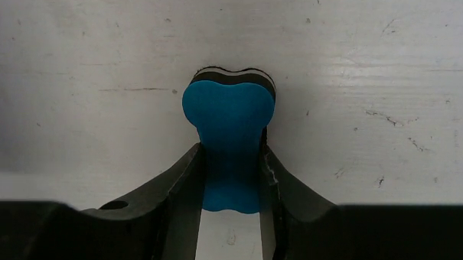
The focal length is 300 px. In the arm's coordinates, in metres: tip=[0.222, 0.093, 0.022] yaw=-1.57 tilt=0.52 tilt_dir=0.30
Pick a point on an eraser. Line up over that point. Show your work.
Eraser: pixel (228, 139)
Where the gripper would land: (232, 150)
Gap right in the image ≈ 0.002 m
Gap up in the image ≈ 0.014 m
Image right, in the arm's axes = (cos(yaw), sin(yaw)) = (cos(-1.57), sin(-1.57)) = (0.001, -1.000)
Image up, in the arm's axes = (-sin(yaw), cos(yaw)) = (1.000, 0.001)
Move = gap right × image right + gap up × image up = 0.002 × (0.001, -1.000) + 0.014 × (1.000, 0.001) = (0.014, -0.002) m
New position = tip + move = (0.222, 0.093) + (0.014, -0.002) = (0.236, 0.091) m
Distance to move = √(0.014² + (-0.002)²) = 0.014 m
Already lined up (within 0.02 m)? 0.014 < 0.02, so yes
